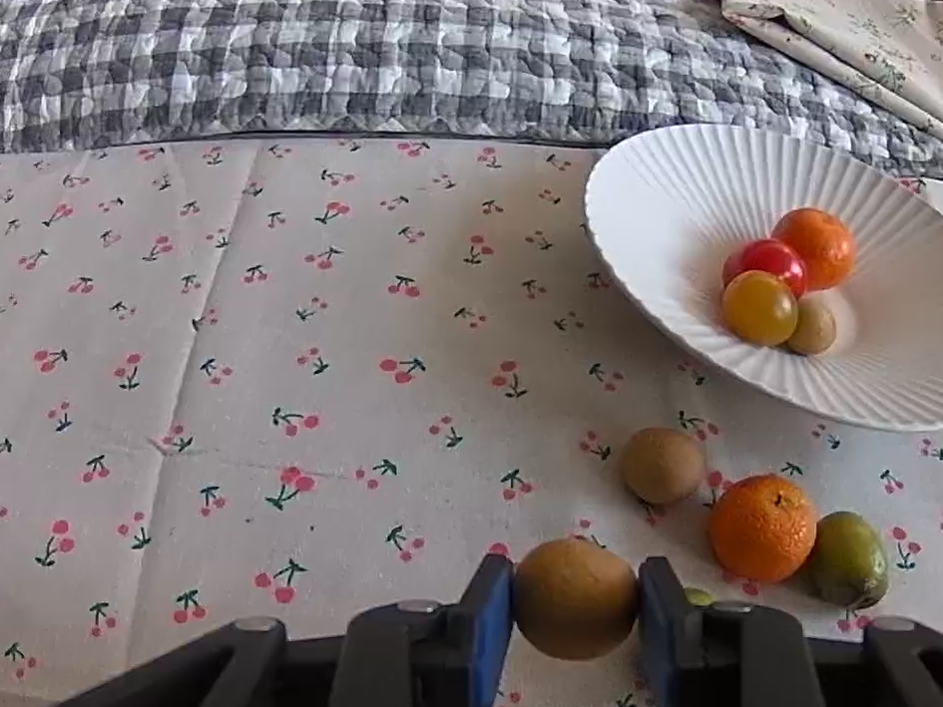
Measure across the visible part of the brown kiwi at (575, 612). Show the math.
Actual span ≈ 2.6 cm
Edges: (575, 536), (575, 660)
Span in the image = 660 − 536 = 124 px
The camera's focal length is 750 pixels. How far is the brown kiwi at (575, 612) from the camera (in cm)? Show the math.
Depth = focal length × actual span ÷ span in the image = 750 × 2.6 ÷ 124 = 15.7 cm
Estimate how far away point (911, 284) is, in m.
0.354
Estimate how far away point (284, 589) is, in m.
0.218
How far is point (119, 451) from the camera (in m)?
0.235
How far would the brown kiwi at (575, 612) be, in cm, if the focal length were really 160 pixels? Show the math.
Depth = focal length × actual span ÷ span in the image = 160 × 2.6 ÷ 124 = 3.4 cm
